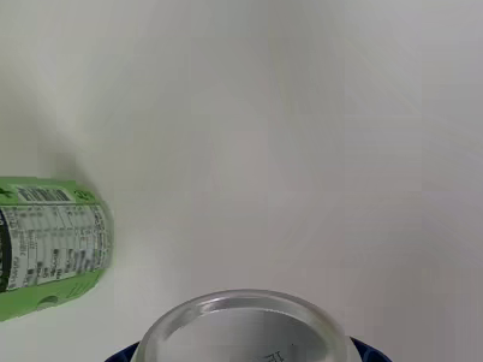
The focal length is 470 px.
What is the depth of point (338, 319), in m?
0.21
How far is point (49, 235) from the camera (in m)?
0.20
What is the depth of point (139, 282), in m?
0.24
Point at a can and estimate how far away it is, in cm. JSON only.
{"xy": [11, 245], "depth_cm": 17.8}
